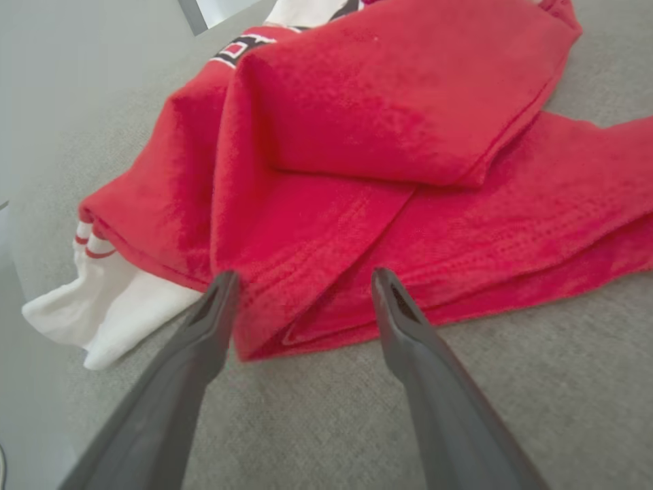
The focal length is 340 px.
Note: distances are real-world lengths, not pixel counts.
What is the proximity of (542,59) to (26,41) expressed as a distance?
1.015 meters

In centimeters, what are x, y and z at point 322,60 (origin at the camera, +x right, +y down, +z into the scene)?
(-0.2, -6.2, 11.6)

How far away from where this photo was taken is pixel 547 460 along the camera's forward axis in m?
0.079

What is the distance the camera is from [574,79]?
0.148 meters

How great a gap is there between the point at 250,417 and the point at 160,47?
1056 millimetres

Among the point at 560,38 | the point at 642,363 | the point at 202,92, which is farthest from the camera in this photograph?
the point at 560,38

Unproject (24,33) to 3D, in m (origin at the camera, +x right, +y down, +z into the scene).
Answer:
(-0.661, -0.466, 0.706)

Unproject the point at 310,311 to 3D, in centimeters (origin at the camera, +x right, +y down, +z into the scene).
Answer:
(-0.6, 2.3, 11.3)

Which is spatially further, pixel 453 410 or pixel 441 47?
pixel 441 47

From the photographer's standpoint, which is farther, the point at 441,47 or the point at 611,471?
the point at 441,47

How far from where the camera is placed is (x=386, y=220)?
4.94 inches

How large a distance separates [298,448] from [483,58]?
161 millimetres

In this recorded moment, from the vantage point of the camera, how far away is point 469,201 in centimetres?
12.7

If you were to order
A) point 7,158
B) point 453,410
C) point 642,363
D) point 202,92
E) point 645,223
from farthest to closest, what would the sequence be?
point 7,158 > point 202,92 > point 645,223 > point 642,363 > point 453,410

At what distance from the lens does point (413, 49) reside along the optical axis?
0.415ft

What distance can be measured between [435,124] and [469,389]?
0.087 m

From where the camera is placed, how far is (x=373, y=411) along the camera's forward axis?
10.0cm

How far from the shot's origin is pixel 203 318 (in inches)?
3.50

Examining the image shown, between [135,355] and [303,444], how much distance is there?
0.301 feet

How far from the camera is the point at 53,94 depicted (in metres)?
0.784

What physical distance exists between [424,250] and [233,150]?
0.249ft

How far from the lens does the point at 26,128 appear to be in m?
0.776

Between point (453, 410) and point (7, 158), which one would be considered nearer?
point (453, 410)
